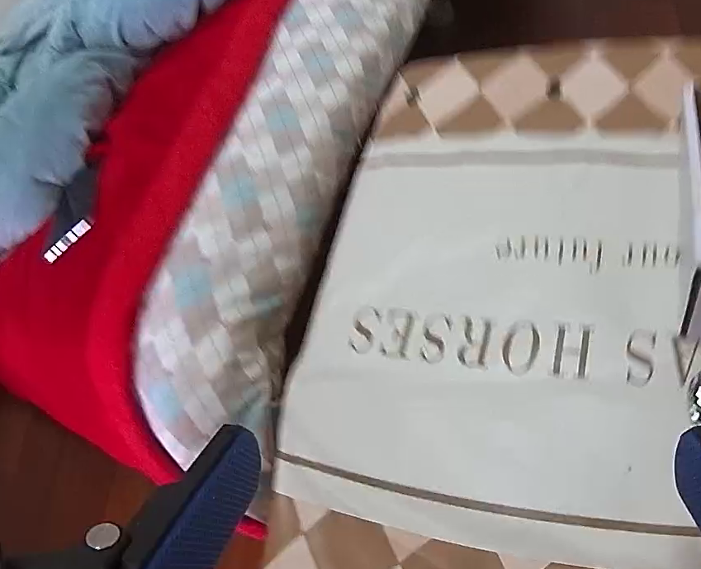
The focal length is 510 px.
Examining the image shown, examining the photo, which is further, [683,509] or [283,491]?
[283,491]

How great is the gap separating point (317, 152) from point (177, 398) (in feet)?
0.798

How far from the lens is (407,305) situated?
307 millimetres

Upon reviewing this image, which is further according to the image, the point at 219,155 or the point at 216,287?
the point at 219,155

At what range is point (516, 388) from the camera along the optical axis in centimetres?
24.9

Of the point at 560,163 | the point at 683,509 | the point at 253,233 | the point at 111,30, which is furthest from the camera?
the point at 111,30

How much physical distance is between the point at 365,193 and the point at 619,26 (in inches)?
41.10

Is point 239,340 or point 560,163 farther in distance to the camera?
point 239,340

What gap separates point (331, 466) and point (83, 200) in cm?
38.3

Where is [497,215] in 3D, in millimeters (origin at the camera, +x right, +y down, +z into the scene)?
(93, -44, 311)

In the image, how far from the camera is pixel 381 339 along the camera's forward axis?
0.990ft

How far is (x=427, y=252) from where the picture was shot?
32.0cm

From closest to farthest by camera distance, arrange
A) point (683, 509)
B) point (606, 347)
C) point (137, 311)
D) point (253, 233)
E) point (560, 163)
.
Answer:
point (683, 509) → point (606, 347) → point (560, 163) → point (137, 311) → point (253, 233)

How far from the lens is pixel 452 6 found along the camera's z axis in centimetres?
130.9

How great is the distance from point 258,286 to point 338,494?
187 mm

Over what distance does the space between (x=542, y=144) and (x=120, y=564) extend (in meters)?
0.339

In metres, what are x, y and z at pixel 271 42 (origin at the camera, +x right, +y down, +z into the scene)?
(-0.101, -0.270, 0.526)

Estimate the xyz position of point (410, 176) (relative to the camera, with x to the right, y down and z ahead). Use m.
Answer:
(0.043, -0.079, 0.362)

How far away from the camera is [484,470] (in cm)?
23.6

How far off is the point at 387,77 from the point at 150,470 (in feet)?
1.510

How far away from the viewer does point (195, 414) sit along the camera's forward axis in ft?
1.169

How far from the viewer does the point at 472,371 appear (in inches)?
10.47

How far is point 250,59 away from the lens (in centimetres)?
50.0
